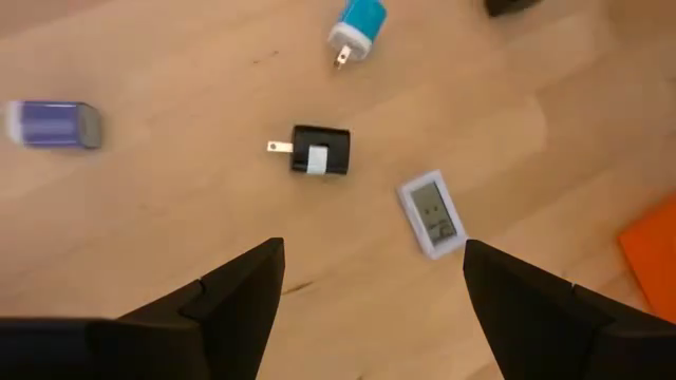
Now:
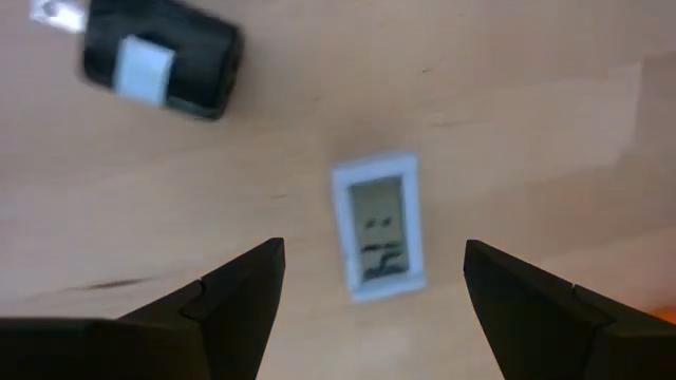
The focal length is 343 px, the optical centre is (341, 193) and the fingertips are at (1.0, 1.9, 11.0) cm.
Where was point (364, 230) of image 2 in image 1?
[425, 215]
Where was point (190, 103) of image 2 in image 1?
[336, 171]
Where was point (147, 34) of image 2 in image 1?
[317, 143]
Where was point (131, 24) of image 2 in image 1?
[308, 140]
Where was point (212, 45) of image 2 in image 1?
[343, 141]
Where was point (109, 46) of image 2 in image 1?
[304, 153]
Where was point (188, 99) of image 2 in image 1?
[335, 169]
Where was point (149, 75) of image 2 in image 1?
[320, 161]
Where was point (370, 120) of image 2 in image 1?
[410, 157]
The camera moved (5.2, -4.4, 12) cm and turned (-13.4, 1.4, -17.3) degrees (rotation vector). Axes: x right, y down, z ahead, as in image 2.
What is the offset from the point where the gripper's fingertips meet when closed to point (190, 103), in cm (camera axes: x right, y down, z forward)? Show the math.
Match in image 1: (336, 171)
Lens distortion: small
Corrected for the turn = (336, 171) rotated by (13.4, -1.4, 17.3) degrees = (347, 87)
Shift in x = 347 − 190 = 157 px
Pixels from centre = 347 − 341 = 6 px
Depth = (focal length × move right − pixels from centre × move ahead) ÷ shift = (343 × 5.2 − 6 × 12) ÷ 157 = (1783.6 − 72) ÷ 157 = 1711.6 ÷ 157 = 10.9 cm
Right of the camera = (x − centre x) × depth ÷ focal length = (190 − 341) × 10.9 ÷ 343 = -4.8 cm
Down from the camera = (y − centre y) × depth ÷ focal length = (103 − 193) × 10.9 ÷ 343 = -2.9 cm
From the fingertips = (right, down, depth) − fingertips = (-4.8, -2.9, 10.9) − (1.0, 1.9, 11.0) = (-5.8, -4.8, -0.1) cm
Is that point where the fingertips would close? no
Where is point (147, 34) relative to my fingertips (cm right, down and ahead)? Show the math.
Match in image 1: (317, 143)
Lens distortion: small
Corrected for the turn = (317, 143) rotated by (13.4, -1.4, 17.3) degrees = (336, 51)
Shift in x = 336 − 147 = 189 px
Pixels from centre = 336 − 341 = -5 px
Depth = (focal length × move right − pixels from centre × move ahead) ÷ shift = (343 × 5.2 − (-5) × 12) ÷ 189 = (1783.6 − (-60)) ÷ 189 = 1843.6 ÷ 189 = 9.8 cm
Right of the camera = (x − centre x) × depth ÷ focal length = (147 − 341) × 9.8 ÷ 343 = -5.5 cm
Down from the camera = (y − centre y) × depth ÷ focal length = (34 − 193) × 9.8 ÷ 343 = -4.5 cm
From the fingertips = (right, down, depth) − fingertips = (-5.5, -4.5, 9.8) − (1.0, 1.9, 11.0) = (-6.5, -6.4, -1.2) cm
Is that point where the fingertips would close? no
